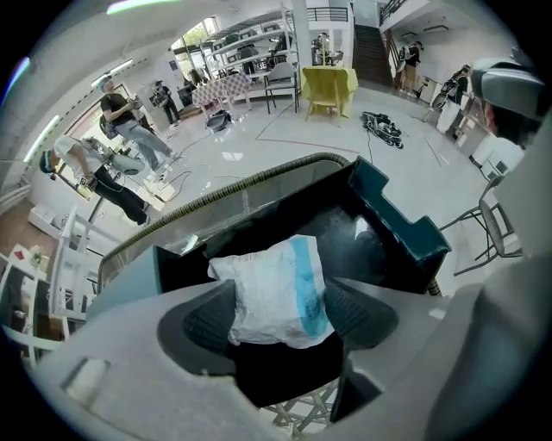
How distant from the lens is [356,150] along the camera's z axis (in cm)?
114.7

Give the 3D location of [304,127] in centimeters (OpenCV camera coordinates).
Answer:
(33.8, -117.4, 148.1)

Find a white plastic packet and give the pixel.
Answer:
(272, 285)

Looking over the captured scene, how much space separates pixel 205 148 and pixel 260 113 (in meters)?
1.18

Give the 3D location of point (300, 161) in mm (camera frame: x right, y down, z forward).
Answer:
(35, -85, 189)

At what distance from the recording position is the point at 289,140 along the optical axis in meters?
1.35

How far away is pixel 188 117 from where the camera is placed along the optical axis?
120.41 inches

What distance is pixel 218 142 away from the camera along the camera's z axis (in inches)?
63.57

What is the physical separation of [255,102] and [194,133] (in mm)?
1548

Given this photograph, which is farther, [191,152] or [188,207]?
[191,152]

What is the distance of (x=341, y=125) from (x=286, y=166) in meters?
1.88

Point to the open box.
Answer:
(405, 228)

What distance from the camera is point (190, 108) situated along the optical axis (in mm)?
3036

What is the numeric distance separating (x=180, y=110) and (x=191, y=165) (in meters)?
4.44

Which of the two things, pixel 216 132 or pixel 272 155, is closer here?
pixel 272 155

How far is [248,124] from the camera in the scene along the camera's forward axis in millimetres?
1756

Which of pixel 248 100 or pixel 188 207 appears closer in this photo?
pixel 188 207

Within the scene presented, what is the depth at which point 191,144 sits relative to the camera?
1810mm

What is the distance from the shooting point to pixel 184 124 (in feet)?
8.95
